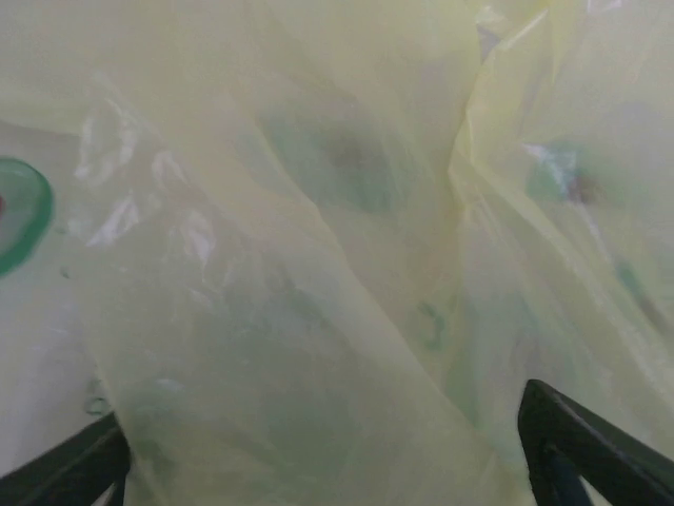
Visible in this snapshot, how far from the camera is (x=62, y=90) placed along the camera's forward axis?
12.3 cm

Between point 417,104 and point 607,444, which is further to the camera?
point 417,104

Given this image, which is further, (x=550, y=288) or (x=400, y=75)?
(x=400, y=75)

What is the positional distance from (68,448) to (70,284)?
4.8cm

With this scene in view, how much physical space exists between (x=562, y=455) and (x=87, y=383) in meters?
0.113

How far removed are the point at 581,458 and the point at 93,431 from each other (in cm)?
9.6

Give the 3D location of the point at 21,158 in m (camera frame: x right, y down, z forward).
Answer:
(-0.089, -0.026, 0.114)

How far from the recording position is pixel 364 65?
24.0 cm

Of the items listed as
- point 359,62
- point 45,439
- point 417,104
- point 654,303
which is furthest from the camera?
point 359,62

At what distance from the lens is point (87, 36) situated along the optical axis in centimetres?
13.0

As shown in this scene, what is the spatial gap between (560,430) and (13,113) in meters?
0.162

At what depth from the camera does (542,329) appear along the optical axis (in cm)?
17.7

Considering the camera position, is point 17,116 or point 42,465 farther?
point 17,116

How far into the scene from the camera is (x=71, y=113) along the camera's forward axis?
0.122 meters

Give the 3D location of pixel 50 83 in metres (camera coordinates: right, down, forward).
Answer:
(-0.087, -0.051, 0.122)

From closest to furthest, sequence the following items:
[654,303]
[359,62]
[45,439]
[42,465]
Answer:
[42,465], [45,439], [654,303], [359,62]

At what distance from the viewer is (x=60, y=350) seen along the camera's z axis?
103mm

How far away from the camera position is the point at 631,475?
0.223 ft

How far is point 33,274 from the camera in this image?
0.106 meters

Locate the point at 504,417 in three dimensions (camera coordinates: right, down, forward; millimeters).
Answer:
(61, 61, 153)

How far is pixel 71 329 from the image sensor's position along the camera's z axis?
4.15 inches

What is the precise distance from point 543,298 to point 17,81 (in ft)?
0.684
